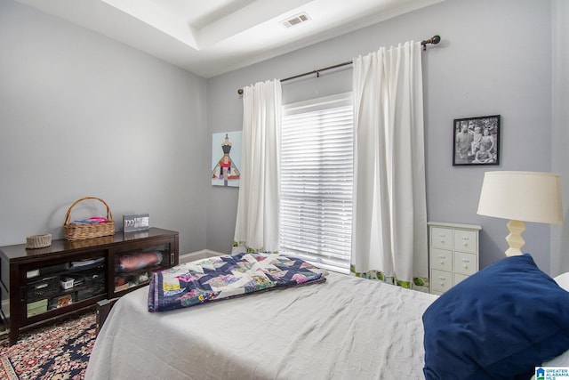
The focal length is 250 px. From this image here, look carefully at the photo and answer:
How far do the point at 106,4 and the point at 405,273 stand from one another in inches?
138

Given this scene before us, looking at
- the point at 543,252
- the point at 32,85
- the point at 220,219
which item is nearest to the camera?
the point at 543,252

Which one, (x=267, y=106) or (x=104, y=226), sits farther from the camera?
(x=267, y=106)

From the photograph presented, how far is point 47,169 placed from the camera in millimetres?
2387

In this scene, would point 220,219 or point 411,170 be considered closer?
point 411,170

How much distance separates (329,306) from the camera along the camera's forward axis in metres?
1.33

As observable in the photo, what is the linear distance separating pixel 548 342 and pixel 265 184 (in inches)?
105

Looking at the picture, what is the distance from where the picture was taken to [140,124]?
309 cm

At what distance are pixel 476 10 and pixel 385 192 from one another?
160 cm

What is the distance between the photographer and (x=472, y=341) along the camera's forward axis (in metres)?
0.70

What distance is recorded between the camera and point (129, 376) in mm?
1157

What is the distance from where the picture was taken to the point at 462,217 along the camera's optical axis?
6.79 feet

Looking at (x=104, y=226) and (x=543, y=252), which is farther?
(x=104, y=226)

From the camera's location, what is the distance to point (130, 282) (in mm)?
2568

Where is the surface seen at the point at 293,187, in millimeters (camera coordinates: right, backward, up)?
(113, -3068, 32)

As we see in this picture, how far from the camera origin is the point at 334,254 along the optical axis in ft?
9.07

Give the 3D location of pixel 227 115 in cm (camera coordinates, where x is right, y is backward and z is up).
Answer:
(-82, -365, 107)

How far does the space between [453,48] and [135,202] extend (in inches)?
142

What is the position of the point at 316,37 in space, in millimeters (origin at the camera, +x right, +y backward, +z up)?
(356, -2785, 1669)

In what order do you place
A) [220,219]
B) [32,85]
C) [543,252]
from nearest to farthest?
[543,252]
[32,85]
[220,219]

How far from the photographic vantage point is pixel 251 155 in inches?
128

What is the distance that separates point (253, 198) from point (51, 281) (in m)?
1.99

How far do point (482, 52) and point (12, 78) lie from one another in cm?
391
